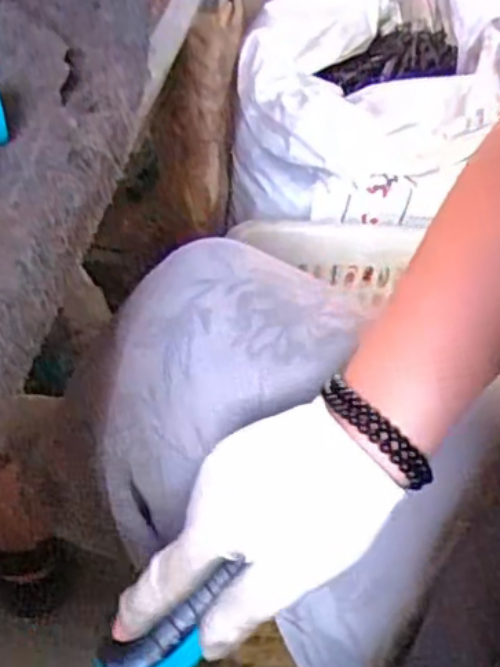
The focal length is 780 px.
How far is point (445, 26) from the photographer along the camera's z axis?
1070 millimetres

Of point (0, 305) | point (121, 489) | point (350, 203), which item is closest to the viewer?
point (0, 305)

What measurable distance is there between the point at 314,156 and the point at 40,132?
44.8 cm

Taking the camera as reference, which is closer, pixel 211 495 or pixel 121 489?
pixel 211 495

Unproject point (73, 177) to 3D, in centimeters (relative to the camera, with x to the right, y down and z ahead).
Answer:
(-7.7, -6.8, 34.5)

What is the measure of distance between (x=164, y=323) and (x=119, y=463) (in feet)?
0.367

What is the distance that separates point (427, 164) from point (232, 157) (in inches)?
8.74

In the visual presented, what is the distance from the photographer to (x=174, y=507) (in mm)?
529

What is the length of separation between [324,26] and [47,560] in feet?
2.309

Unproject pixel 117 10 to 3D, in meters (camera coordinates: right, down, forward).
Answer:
(-0.070, -0.169, 0.424)

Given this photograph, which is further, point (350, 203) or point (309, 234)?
point (350, 203)

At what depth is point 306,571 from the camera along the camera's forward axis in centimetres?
34.1

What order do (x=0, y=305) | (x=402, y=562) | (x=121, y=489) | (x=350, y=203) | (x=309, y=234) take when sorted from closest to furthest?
(x=0, y=305) → (x=402, y=562) → (x=121, y=489) → (x=309, y=234) → (x=350, y=203)

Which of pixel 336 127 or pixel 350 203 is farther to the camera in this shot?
pixel 350 203

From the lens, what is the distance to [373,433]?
34.1 cm

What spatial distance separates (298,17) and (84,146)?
678mm

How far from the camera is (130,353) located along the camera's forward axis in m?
0.498

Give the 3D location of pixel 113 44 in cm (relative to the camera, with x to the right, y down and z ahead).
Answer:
(-7.1, -14.9, 41.8)

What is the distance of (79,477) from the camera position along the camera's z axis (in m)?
0.605

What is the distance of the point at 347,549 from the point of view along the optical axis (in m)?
0.342

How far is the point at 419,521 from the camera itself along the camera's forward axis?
39.3 centimetres

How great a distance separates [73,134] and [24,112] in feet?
0.087

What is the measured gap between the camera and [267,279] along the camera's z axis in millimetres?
479
